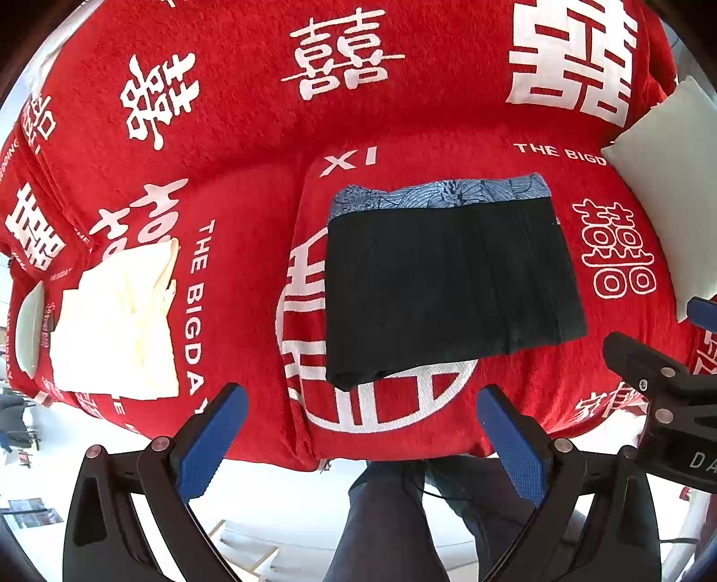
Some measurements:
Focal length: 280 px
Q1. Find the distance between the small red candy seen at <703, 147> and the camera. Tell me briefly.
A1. I can't find the small red candy in this picture.

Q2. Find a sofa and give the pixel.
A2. <251, 188>

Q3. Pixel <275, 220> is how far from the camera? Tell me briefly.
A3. I'd estimate 42.8 cm.

